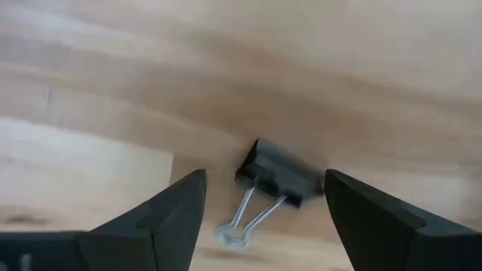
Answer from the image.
How far to the left or right of where the gripper is pointing is the small dark clip at 280,178?
Right: 0.5 cm
